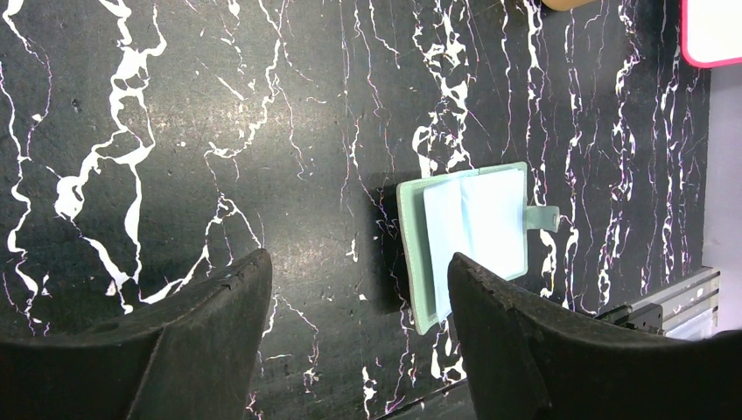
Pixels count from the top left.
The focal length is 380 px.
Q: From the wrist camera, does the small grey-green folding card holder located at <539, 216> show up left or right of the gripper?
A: right
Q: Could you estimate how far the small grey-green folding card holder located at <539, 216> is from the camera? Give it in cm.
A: 33.9
